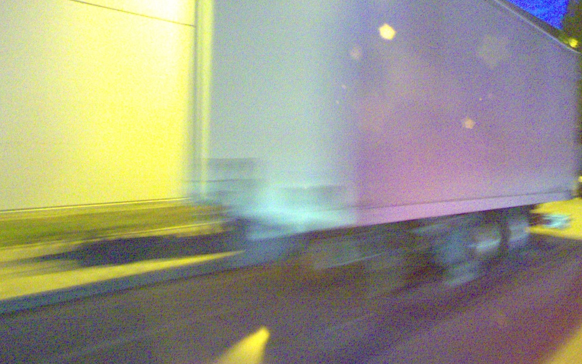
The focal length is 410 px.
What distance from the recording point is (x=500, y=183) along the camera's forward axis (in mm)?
4960

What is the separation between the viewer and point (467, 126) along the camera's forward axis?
4.43 m

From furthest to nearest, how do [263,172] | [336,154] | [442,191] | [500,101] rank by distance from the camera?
1. [500,101]
2. [442,191]
3. [263,172]
4. [336,154]

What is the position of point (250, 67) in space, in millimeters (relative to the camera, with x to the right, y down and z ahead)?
(-410, -1101, 4042)

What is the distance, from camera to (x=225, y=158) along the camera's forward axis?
4415 mm

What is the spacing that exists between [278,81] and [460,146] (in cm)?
213

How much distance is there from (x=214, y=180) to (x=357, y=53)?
5.61 ft

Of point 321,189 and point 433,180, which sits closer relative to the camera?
point 321,189

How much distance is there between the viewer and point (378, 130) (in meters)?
3.48

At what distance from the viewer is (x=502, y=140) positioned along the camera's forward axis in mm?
5000

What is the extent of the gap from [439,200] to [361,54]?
1.71 meters

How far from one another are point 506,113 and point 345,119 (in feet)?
9.88

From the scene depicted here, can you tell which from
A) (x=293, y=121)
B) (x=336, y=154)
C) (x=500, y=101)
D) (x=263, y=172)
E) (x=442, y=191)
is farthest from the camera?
(x=500, y=101)

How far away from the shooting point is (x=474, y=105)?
14.9 ft

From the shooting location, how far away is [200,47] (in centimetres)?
486

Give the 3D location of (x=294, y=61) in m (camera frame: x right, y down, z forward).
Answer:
(0.03, -1.01, 3.51)

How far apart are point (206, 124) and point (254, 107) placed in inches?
39.5

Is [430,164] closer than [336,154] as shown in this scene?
No

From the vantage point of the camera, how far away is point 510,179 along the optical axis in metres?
5.15

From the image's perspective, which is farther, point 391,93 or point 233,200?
point 233,200

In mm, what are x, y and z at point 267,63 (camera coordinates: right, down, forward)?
(-223, -1074, 3803)

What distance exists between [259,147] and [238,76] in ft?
2.73

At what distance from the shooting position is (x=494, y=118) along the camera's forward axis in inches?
191
